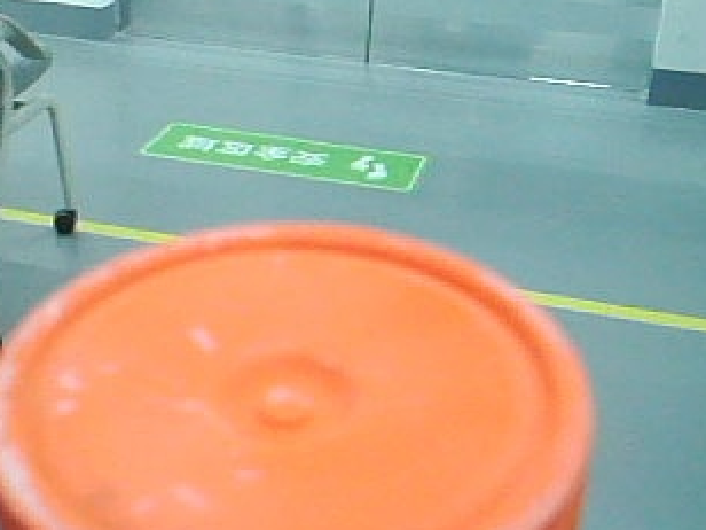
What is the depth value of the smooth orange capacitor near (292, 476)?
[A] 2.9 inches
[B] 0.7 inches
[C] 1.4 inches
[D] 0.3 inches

A

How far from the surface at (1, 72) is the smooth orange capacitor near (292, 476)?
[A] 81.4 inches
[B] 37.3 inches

A

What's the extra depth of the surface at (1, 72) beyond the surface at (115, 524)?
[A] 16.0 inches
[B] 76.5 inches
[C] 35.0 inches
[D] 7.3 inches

B

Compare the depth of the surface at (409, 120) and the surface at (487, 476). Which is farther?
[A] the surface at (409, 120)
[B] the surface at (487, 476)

A

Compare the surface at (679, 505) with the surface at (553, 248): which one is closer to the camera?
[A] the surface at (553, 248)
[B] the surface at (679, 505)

B

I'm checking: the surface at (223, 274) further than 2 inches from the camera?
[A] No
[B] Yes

B

